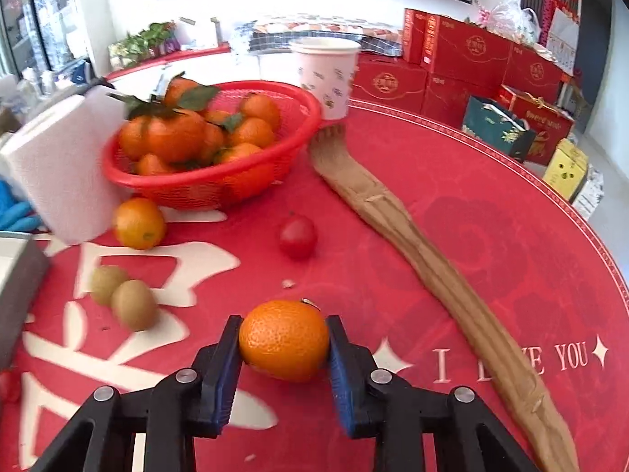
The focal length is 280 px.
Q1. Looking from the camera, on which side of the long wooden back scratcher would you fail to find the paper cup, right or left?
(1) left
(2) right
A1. (2) right

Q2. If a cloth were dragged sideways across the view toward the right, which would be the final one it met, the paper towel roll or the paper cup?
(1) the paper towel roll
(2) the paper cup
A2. (2) the paper cup

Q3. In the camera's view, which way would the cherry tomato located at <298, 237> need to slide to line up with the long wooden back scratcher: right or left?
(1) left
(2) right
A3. (2) right

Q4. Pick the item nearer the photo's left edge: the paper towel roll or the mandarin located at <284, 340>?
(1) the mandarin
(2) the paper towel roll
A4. (2) the paper towel roll

